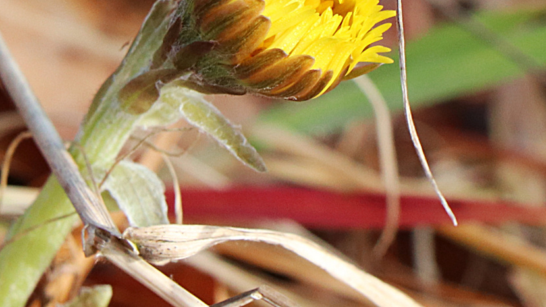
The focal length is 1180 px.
Comparing how far the yellow coltsfoot flower and the curved dry stem at [384, 163] are from the camera, the nearer is the yellow coltsfoot flower.
The distance from the camera to the dried grass blade at [377, 296] comes out to 9 cm.
The distance from the camera to the green stem at [53, 199] comes out to 9 cm.
Looking through the camera, the surface at [457, 35] is about 15 cm away.
